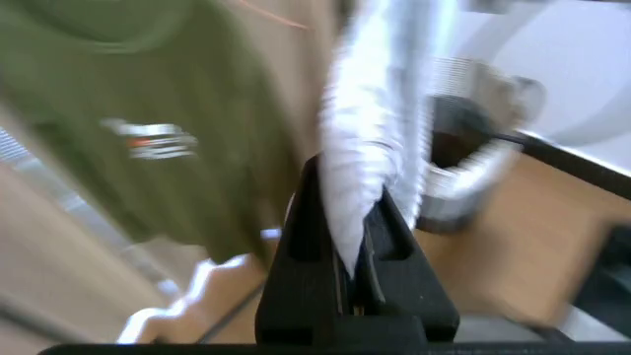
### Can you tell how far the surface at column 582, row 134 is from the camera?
around 1154 mm

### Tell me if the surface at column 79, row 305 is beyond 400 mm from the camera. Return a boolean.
true

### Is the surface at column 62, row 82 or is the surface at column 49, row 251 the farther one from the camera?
the surface at column 49, row 251

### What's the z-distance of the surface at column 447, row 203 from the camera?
around 901 mm

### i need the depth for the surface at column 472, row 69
around 1091 mm

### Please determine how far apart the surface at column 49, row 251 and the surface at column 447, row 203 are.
around 1038 mm

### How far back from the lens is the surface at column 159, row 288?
around 1001 mm

